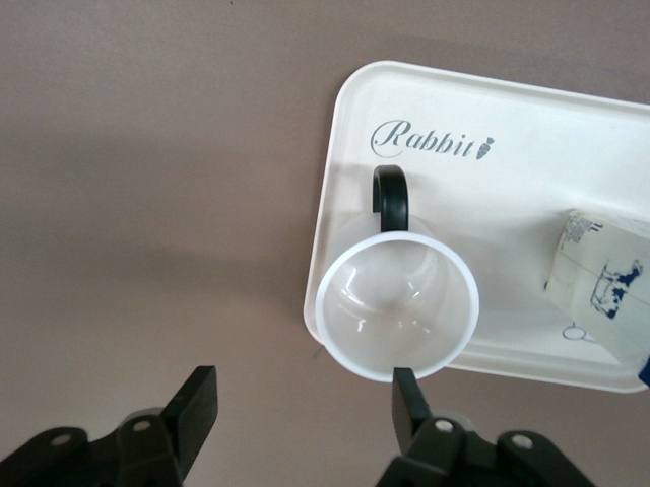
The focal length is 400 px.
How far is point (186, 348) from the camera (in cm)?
34.0
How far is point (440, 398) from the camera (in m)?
0.35
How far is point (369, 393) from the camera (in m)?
0.35
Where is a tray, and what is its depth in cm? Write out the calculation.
Location: (500, 157)
Edge pixels: (471, 369), (515, 83)
Apparent size = √((515 − 471)² + (369 − 83)²) = 289 px
Actual size ≈ 22.5 cm
Distance from the camera = focal length × actual size / apparent size = 400 × 22.5 / 289 = 31.1 cm
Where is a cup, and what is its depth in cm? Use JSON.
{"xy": [398, 294], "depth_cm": 31.6}
